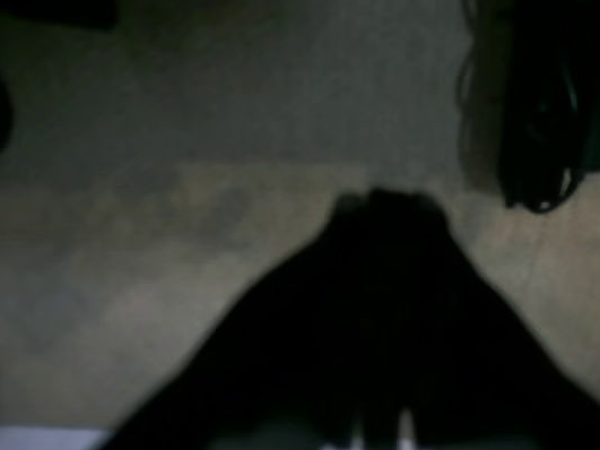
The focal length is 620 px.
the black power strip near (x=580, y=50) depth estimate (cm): 55.3
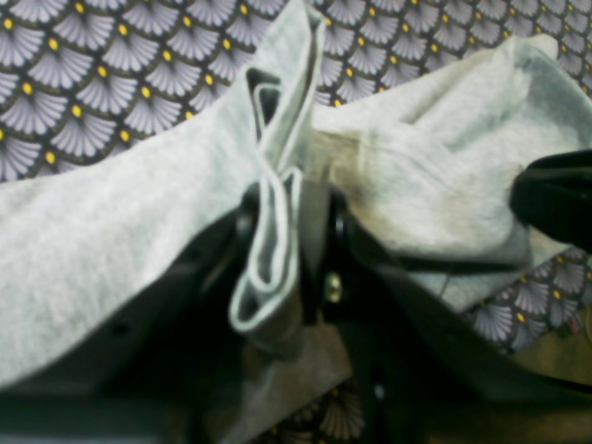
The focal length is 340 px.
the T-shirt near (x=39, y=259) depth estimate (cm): 14.4
